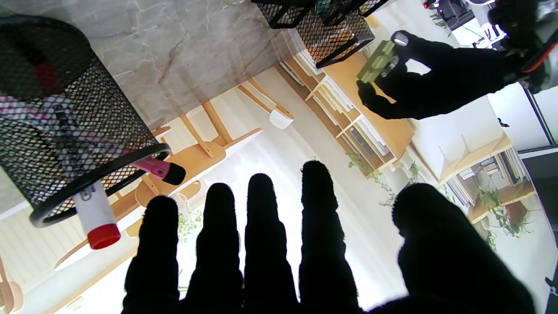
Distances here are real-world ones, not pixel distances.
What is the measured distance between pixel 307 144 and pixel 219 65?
0.811 feet

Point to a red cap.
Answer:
(104, 237)

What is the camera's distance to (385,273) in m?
0.475

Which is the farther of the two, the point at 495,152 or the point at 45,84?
the point at 495,152

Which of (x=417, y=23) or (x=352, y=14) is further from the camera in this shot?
(x=417, y=23)

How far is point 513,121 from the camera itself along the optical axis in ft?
6.651

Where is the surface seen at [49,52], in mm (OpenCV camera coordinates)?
(-139, -66, 145)

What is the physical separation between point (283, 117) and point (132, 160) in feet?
1.360

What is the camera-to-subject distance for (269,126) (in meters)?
0.511

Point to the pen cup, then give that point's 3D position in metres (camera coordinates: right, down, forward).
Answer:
(56,131), at (-0.123, -0.016, 0.133)

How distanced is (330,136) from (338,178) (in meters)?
0.096

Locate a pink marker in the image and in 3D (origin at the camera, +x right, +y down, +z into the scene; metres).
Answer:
(159, 169), at (-0.087, 0.008, 0.183)

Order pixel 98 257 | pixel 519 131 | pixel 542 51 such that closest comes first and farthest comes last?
pixel 542 51 → pixel 98 257 → pixel 519 131

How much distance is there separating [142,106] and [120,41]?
15.1 centimetres

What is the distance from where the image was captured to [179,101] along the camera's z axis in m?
0.397

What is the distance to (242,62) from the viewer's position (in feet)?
1.337

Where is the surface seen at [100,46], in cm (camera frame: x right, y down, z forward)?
(-13.2, -8.6, 18.1)

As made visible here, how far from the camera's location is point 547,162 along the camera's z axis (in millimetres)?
2004

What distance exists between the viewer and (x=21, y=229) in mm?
373

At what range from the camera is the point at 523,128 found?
2.017 metres
